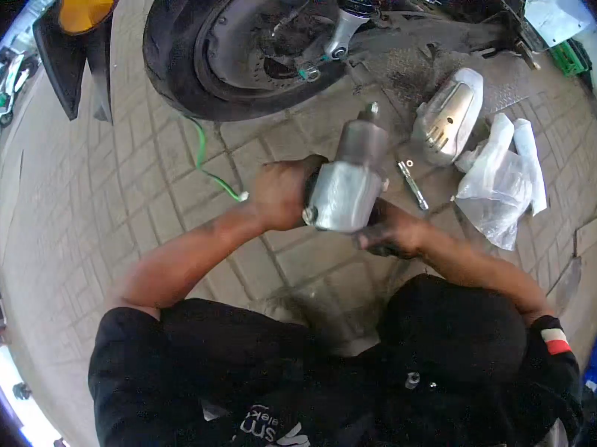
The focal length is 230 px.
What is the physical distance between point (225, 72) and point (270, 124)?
0.306 meters

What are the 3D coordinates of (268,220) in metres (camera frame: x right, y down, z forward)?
(-0.037, -0.003, 0.284)

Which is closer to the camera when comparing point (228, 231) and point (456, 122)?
point (228, 231)

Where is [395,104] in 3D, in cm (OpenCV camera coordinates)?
(28.9, -35.8, 57.4)

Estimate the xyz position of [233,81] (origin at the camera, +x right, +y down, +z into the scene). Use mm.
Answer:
(-120, -259, 349)

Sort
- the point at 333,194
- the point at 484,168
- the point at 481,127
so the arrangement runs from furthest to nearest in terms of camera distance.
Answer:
the point at 481,127 > the point at 484,168 > the point at 333,194

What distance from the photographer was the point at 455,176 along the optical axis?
0.565 metres

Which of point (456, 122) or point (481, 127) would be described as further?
point (481, 127)

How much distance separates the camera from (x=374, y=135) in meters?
0.252

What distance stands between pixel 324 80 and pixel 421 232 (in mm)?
448

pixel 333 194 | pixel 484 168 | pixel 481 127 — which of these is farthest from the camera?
pixel 481 127

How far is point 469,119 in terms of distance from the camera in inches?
19.49

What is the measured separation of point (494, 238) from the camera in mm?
512

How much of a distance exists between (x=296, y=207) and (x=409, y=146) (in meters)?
0.484

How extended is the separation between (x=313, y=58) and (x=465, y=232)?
60.2 centimetres

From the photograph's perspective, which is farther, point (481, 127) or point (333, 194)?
point (481, 127)

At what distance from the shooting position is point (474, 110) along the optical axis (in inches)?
19.73

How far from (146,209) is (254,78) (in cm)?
56.9

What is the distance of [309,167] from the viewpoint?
29.4 centimetres

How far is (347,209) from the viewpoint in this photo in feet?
0.833

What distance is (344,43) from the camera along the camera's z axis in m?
0.241

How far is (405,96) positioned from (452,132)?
0.185 meters

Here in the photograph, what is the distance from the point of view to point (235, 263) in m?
0.613
